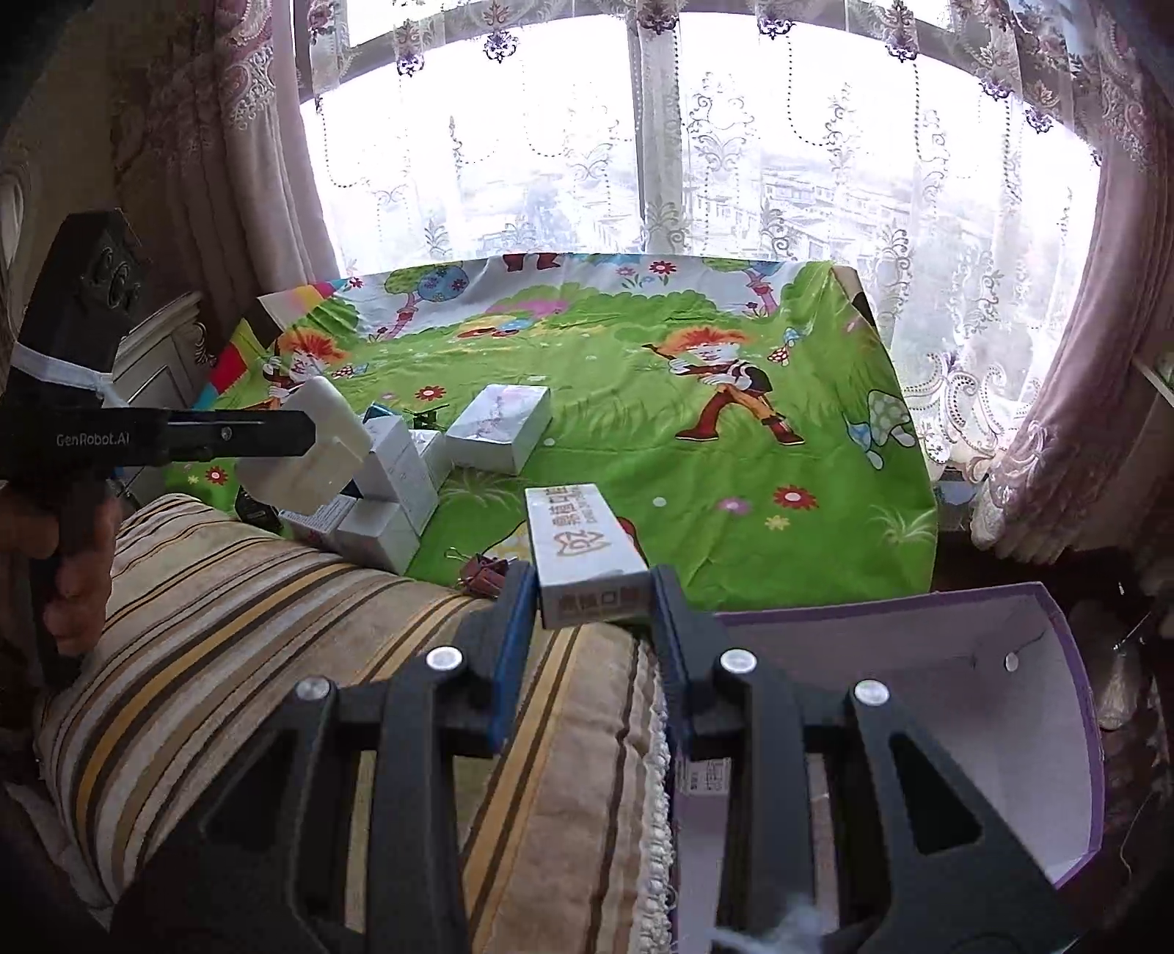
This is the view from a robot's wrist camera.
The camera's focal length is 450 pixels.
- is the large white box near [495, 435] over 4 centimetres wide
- Yes
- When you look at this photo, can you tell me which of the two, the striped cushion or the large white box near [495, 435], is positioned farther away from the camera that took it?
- The large white box
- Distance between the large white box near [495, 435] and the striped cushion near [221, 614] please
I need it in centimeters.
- 24.7 centimetres
